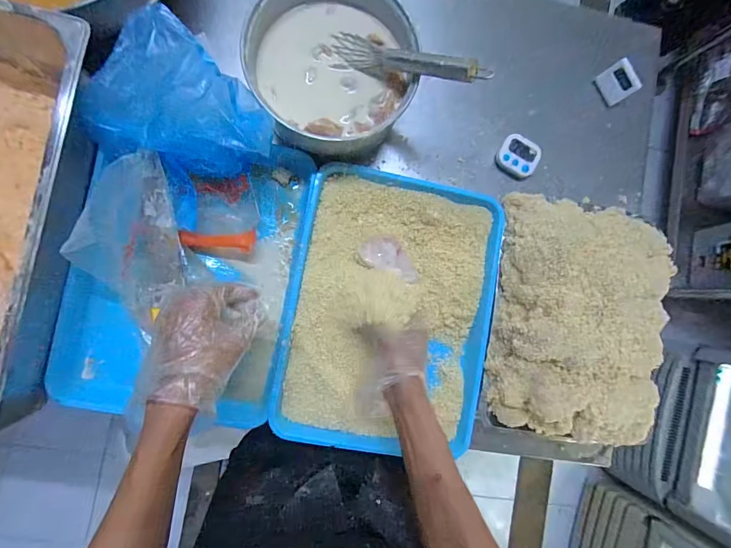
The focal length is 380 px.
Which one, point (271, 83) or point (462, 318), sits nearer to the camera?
point (271, 83)

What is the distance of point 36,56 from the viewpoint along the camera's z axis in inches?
22.41

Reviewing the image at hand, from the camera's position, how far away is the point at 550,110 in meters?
0.699

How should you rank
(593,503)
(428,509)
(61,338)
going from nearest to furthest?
(428,509) → (61,338) → (593,503)

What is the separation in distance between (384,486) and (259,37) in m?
0.632

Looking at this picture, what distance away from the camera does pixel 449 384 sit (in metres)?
0.606

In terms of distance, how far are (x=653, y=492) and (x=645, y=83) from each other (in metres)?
1.300

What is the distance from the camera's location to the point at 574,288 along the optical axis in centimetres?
54.3

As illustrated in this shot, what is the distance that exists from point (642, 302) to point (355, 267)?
1.403ft

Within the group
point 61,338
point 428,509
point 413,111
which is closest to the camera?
point 428,509

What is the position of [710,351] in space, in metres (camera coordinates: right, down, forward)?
(1.133, 0.255, 1.255)

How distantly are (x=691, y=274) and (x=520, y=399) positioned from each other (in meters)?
1.359

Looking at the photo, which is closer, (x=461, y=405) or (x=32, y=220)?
(x=32, y=220)

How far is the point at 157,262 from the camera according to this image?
55.2cm

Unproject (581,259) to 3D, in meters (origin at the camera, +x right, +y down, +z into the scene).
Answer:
(0.312, -0.021, 0.552)

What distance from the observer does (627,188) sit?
0.705 metres

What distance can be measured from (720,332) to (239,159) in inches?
61.36

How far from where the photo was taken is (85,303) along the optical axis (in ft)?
1.736

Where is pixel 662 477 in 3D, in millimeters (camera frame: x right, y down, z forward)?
(978, 669, 1257)

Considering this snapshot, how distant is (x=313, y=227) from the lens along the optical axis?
1.887 feet

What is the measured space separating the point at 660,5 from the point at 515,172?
1.783 meters

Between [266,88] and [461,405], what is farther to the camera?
[461,405]

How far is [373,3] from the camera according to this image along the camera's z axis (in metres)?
0.552
